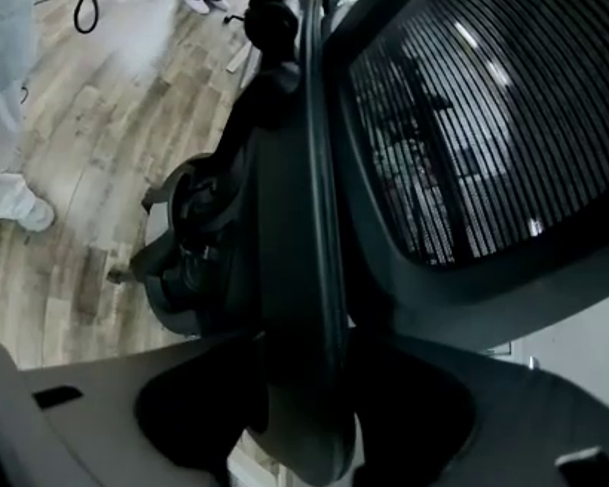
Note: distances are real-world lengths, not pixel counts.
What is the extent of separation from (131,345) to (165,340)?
0.144 m

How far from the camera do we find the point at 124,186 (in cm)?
79.2

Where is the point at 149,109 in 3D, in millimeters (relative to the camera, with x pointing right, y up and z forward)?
(-792, 661, 876)

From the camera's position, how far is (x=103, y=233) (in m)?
0.717

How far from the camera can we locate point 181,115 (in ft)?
3.315

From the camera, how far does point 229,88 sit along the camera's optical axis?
1270 mm

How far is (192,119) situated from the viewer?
1.057m

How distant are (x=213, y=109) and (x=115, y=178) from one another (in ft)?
2.382

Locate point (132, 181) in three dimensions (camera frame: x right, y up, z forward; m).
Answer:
(-0.758, 0.256, 0.820)

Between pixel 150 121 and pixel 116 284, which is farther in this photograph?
pixel 150 121

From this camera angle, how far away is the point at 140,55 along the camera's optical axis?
2.681 feet

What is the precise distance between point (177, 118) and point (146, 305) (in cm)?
94.6

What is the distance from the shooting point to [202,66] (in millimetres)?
1119

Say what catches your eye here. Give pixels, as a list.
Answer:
- backrest (511,95)

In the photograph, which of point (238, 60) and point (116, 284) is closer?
point (116, 284)

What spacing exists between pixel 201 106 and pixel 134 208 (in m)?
0.729

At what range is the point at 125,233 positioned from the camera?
78.5 cm

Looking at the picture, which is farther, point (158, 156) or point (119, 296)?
point (158, 156)
